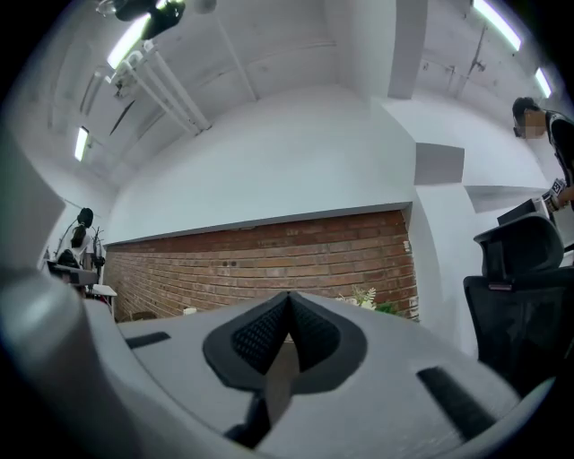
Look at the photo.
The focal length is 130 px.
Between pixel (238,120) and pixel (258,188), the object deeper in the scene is pixel (238,120).
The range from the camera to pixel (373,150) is 27.3 inches.
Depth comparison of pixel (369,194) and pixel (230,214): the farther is pixel (230,214).
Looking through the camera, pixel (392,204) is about 23.0 inches away.
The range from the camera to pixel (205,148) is 46.4 inches.
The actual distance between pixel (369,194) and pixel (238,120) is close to 59.2 inches.
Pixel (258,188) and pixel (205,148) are 38.4 inches apart.
